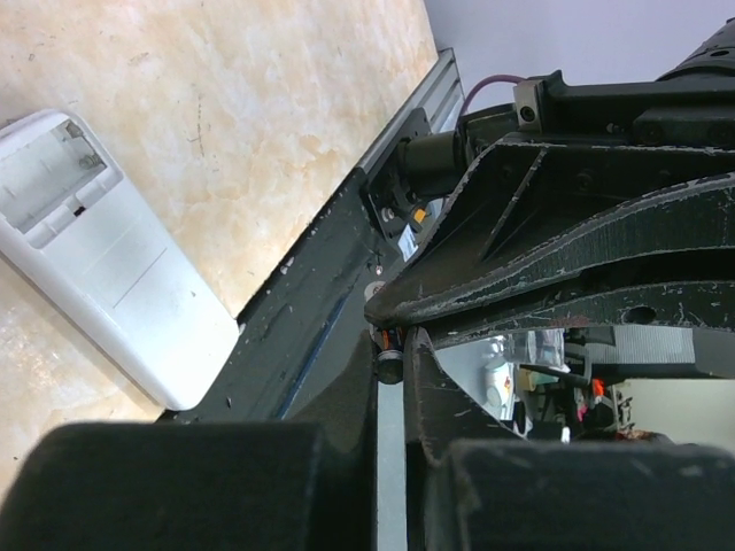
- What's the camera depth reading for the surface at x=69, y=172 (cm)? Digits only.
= 19.5
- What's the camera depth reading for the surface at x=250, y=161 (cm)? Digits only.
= 31.1
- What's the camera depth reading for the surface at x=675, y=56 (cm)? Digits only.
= 62.2
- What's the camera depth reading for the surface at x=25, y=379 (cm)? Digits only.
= 18.9
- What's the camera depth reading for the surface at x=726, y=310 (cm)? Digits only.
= 13.6
